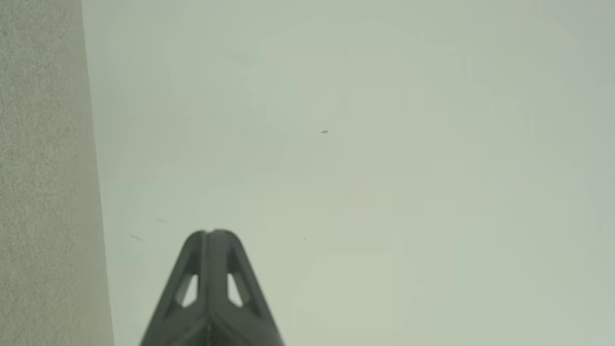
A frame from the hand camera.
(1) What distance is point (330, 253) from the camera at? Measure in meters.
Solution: 0.668 m
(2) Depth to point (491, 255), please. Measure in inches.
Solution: 27.0 in
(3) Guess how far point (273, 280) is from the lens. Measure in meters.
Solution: 0.679 m
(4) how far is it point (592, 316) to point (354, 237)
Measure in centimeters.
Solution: 36.3 cm
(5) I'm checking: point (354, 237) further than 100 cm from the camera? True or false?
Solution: false
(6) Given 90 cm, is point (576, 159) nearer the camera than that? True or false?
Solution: true
